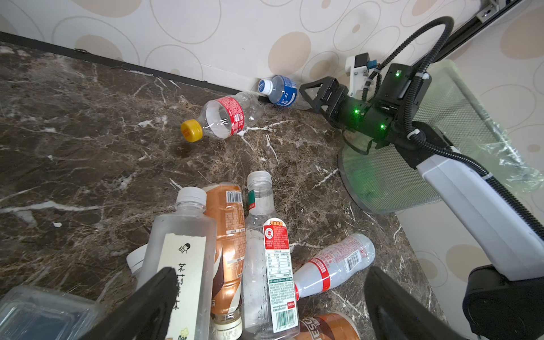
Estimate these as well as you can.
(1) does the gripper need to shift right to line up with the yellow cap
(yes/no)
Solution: no
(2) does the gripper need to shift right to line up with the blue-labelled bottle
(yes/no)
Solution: yes
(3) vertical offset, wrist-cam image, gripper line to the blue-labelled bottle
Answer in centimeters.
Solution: up: 4.2cm
